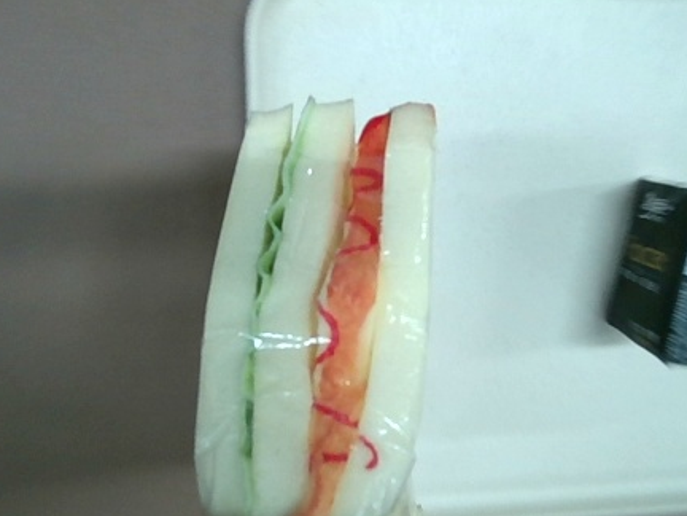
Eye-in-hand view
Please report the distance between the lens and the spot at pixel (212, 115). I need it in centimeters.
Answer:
27.2cm
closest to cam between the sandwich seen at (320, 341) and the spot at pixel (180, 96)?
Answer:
The sandwich seen at (320, 341)
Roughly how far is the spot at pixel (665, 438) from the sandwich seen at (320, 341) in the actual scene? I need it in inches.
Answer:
10.9in
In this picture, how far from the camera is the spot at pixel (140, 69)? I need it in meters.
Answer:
0.267m
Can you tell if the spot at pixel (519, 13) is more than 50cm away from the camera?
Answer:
No
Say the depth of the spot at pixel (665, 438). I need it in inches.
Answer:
12.5in
